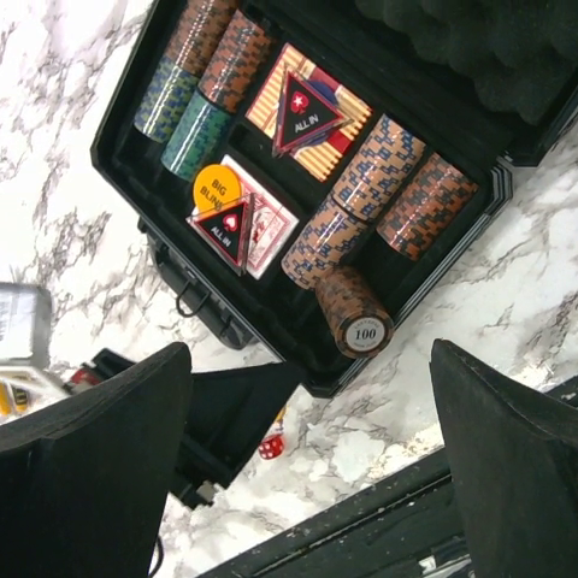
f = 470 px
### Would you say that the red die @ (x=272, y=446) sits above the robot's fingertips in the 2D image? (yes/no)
No

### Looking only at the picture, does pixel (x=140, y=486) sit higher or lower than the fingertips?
Lower

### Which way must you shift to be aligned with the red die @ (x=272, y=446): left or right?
Left

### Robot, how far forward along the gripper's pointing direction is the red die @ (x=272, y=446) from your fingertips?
9.5 cm

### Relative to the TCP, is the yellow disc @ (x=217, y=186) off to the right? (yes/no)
No

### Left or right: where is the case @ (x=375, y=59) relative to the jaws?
Right

